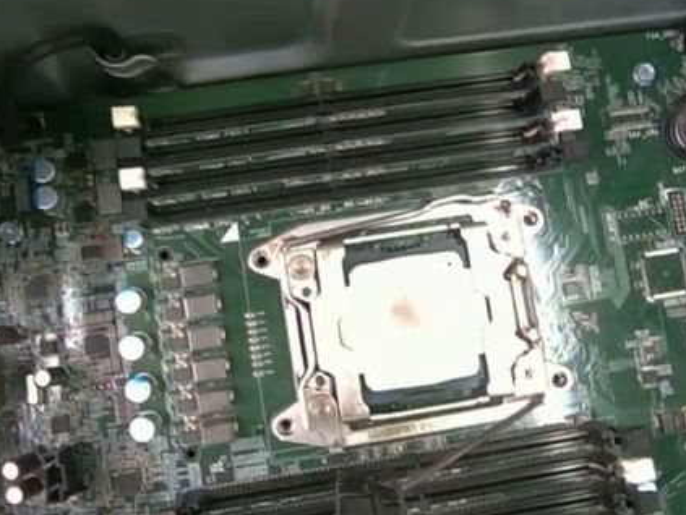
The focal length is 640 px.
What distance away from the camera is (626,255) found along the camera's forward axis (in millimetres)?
227

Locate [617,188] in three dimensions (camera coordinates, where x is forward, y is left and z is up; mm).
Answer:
(229, -97, 25)

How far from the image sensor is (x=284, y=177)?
219 millimetres

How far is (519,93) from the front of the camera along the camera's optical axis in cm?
22.5

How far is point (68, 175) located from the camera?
0.704ft

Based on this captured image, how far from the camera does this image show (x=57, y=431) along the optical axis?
0.681ft

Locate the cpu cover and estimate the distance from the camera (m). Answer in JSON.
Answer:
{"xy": [414, 326], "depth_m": 0.212}

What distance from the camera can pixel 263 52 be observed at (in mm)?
213

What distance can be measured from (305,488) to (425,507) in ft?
0.13

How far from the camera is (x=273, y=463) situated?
21.2 cm

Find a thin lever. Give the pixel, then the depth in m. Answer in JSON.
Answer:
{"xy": [484, 431], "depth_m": 0.218}

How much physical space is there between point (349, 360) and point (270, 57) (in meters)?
0.10

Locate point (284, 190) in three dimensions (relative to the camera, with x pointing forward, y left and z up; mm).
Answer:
(217, 20, 23)

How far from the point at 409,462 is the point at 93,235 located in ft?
0.43

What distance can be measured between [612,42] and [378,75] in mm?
88

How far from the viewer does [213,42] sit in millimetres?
202
